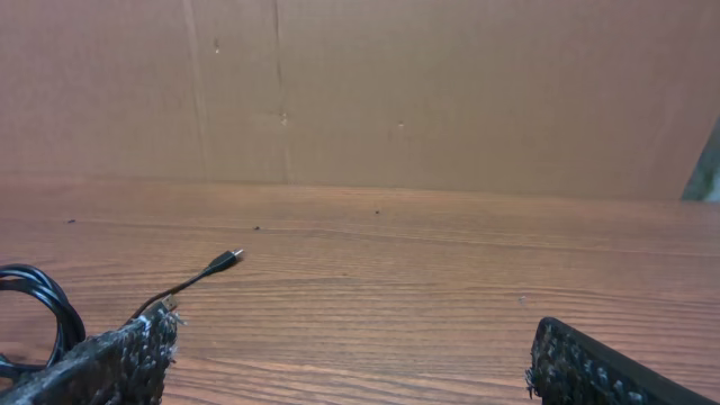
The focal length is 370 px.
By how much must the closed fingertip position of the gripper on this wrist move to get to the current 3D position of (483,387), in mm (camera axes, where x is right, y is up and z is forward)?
(99, -111, 189)

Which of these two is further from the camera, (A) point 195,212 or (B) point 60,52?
(B) point 60,52

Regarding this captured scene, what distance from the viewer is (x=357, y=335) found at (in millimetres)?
332

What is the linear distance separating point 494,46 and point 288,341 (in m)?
0.486

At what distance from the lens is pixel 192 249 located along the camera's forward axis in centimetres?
45.9

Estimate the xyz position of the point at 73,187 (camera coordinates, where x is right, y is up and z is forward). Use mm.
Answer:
(-500, 23, 637)

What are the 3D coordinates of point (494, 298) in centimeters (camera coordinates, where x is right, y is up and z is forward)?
(14.2, -10.2, 37.7)

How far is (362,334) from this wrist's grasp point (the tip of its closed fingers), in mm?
255

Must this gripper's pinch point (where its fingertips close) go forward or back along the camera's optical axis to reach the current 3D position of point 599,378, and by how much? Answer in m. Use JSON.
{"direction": "back", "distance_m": 0.024}

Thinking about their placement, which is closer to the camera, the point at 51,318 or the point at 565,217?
the point at 51,318

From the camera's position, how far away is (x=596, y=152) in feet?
1.920

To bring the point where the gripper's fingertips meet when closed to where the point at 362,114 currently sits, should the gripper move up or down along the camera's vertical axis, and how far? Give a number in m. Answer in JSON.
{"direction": "up", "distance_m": 0.175}

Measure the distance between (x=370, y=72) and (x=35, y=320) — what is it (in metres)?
0.503

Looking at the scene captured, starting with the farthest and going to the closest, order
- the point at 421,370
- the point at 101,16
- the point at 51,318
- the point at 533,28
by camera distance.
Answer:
1. the point at 101,16
2. the point at 533,28
3. the point at 51,318
4. the point at 421,370

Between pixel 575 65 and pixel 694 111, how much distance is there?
20.0 cm

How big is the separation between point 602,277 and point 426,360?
0.245 m

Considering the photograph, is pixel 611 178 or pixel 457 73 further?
pixel 611 178

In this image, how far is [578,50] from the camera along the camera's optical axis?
525mm

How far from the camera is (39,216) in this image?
0.538 metres

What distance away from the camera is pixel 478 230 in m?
0.505

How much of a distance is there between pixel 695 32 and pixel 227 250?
27.55 inches

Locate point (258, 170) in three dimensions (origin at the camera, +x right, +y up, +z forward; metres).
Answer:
(-0.176, 0.053, 0.648)

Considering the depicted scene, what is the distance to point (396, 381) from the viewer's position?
289 mm

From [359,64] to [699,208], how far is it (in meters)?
0.578

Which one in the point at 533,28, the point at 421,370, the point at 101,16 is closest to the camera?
the point at 421,370

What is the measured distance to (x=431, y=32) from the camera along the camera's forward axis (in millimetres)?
532

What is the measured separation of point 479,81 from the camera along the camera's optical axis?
55.5 cm
